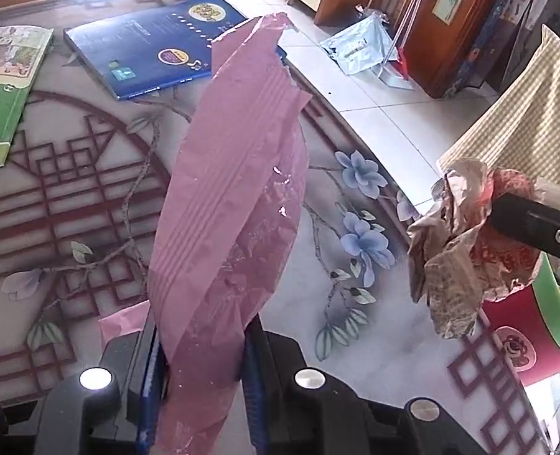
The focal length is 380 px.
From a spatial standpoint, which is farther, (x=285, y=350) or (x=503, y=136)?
(x=503, y=136)

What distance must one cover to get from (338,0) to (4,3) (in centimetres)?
204.8

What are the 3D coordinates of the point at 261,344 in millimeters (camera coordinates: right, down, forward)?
(-4, 29, 93)

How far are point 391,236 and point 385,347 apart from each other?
0.114 metres

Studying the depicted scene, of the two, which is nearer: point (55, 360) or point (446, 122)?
point (55, 360)

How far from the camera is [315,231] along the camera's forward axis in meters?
0.343

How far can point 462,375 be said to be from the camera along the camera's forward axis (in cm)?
30.4

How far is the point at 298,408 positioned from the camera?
7.6 cm

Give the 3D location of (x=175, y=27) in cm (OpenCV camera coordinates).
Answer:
(-13.5, -27.7, 46.2)

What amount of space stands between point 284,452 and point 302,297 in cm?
23.4

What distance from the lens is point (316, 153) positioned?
40.3 centimetres

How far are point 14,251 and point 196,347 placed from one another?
0.237 metres

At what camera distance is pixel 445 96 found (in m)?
2.314

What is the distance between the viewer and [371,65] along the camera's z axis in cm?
209.8

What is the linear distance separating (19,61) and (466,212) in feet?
1.528

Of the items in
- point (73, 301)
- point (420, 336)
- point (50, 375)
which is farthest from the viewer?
point (420, 336)

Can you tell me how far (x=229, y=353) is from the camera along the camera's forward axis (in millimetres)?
94

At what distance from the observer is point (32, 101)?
327 mm

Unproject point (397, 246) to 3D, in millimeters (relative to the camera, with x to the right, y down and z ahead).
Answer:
(116, 19, 365)

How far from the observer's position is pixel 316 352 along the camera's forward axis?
27.9 cm

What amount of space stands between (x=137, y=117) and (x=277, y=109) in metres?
0.305

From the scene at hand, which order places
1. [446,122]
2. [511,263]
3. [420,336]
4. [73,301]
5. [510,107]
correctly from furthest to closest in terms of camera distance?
1. [446,122]
2. [510,107]
3. [420,336]
4. [73,301]
5. [511,263]

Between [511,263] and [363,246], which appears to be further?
[363,246]
